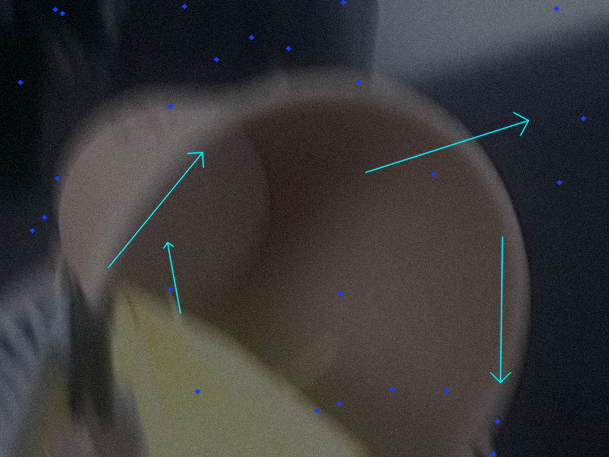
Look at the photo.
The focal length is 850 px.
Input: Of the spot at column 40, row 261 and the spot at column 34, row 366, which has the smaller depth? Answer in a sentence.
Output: I'd say the spot at column 34, row 366.
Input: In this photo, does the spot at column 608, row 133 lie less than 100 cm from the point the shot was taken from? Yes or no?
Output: Yes
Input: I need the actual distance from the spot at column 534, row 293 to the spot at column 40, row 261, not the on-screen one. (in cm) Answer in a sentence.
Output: They're about 28.5 cm apart.
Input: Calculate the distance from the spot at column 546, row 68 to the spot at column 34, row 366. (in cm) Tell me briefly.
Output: Roughly 56.1 cm in a straight line.
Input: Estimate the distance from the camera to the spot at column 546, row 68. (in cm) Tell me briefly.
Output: About 61.3 cm from the camera.
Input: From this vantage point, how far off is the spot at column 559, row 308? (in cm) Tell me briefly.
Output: Roughly 49.9 cm.
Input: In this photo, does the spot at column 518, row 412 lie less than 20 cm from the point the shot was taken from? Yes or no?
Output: No
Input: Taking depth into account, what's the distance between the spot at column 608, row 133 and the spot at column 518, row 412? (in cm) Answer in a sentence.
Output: That's roughly 22.3 cm.
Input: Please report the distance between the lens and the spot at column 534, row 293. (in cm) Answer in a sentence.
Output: The spot at column 534, row 293 sits about 50.5 cm away.
